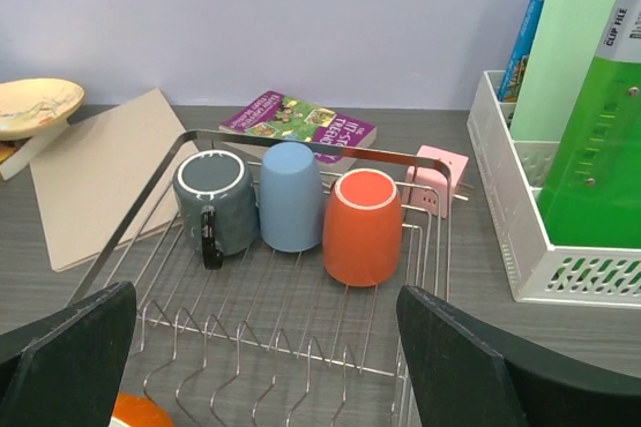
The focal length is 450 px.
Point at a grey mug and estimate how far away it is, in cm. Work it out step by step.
Location: (214, 180)
Edges: (204, 151), (231, 254)
Size in the image = √((231 − 204)² + (254 − 151)²) = 106 px
Real size ≈ 11.6 cm
Distance = focal length × real size ÷ size in the image = 450 × 11.6 ÷ 106 = 49.2 cm
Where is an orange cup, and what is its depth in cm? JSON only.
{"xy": [362, 229], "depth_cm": 42.1}
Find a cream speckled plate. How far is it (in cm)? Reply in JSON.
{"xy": [15, 110], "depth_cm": 71.8}
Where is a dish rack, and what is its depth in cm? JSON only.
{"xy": [273, 361], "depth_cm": 45.4}
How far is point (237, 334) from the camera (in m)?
0.473
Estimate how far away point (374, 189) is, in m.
0.421
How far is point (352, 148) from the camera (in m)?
0.492
